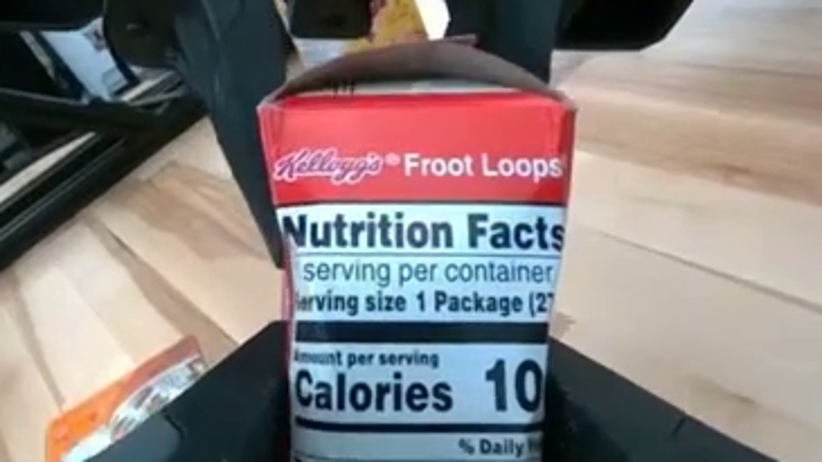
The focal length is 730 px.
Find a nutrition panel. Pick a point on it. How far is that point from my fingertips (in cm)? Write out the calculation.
Where the fingertips would meet: at (401, 353), depth: about 10.9 cm
Nutrition panel: at (417, 316), depth: about 8.4 cm
Ahead = object depth - fingertip depth = 8.4 - 10.9 = -2.5 cm
Right of the fingertips: about 0.0 cm
Down from the fingertips: about -0.8 cm
Total distance = sqrt(ahead^2 + right^2 + down^2) = sqrt((-2.5)^2 + 0.0^2 + (-0.8)^2) = 2.6 cm
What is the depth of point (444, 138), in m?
0.085
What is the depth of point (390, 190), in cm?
8.6
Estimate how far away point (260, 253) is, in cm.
40.6
